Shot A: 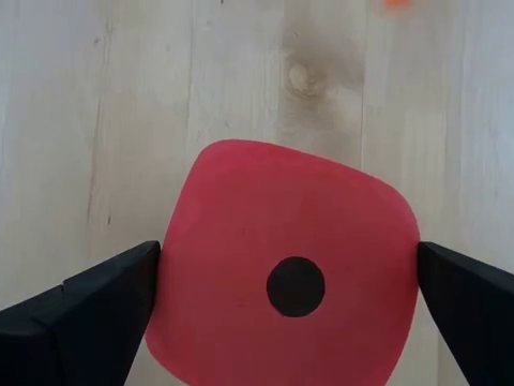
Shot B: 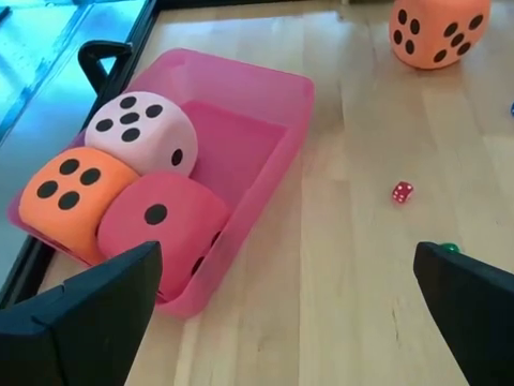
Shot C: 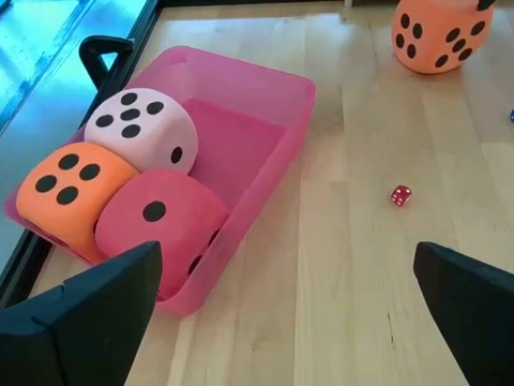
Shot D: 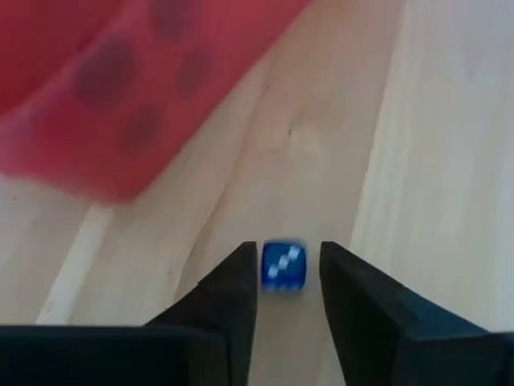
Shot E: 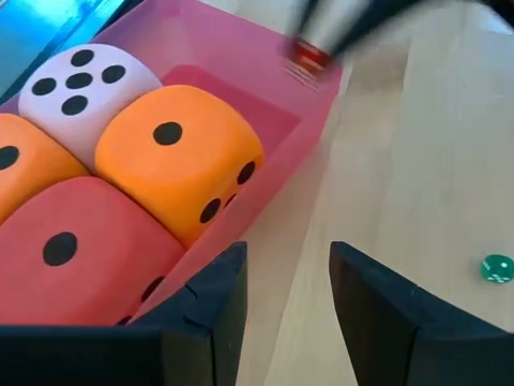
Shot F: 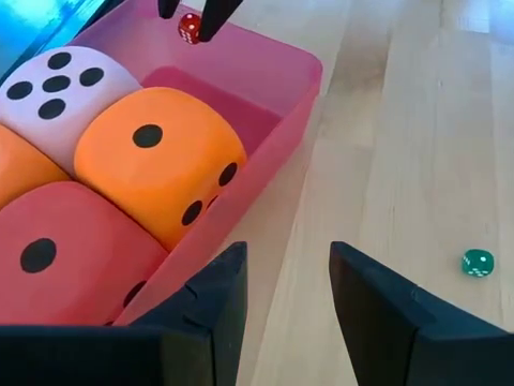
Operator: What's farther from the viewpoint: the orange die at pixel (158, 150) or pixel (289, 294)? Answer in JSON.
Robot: {"answer": "pixel (289, 294)"}
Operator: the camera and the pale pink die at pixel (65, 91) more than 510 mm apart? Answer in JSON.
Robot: {"answer": false}
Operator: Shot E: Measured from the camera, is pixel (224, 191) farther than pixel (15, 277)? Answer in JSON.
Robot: {"answer": true}
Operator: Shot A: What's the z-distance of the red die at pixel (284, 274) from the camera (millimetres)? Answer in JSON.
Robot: {"answer_mm": 100}
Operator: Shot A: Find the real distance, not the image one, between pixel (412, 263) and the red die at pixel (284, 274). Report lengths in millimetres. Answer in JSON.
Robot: {"answer_mm": 39}
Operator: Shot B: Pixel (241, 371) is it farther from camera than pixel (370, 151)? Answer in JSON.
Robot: {"answer": false}
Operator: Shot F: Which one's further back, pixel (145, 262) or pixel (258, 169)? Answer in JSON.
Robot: {"answer": "pixel (258, 169)"}
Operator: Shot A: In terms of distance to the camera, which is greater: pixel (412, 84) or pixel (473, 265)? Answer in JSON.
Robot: {"answer": "pixel (412, 84)"}
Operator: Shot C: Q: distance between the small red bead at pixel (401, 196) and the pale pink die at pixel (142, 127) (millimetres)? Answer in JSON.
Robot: {"answer_mm": 242}
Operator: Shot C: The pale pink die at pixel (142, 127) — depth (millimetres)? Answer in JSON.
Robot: {"answer_mm": 293}
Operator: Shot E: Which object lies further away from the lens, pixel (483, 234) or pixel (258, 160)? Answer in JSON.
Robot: {"answer": "pixel (483, 234)"}
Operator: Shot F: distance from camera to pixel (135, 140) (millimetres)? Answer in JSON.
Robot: {"answer_mm": 190}
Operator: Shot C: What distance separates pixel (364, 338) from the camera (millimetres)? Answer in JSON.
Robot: {"answer_mm": 270}
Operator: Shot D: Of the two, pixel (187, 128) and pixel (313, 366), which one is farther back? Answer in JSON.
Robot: {"answer": "pixel (187, 128)"}
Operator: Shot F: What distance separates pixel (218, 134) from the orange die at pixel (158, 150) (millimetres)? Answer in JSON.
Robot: {"answer_mm": 35}
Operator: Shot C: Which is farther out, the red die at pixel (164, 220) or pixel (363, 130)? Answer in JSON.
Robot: {"answer": "pixel (363, 130)"}
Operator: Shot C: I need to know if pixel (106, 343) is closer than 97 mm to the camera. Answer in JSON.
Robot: {"answer": true}
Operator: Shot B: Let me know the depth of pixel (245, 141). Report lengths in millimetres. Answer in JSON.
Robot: {"answer_mm": 393}
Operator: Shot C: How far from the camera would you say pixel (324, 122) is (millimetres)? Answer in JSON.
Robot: {"answer_mm": 416}
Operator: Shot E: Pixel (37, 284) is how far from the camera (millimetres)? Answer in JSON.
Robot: {"answer_mm": 153}
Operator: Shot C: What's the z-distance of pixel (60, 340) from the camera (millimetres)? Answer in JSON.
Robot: {"answer_mm": 61}
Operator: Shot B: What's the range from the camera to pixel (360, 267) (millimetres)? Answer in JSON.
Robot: {"answer_mm": 301}
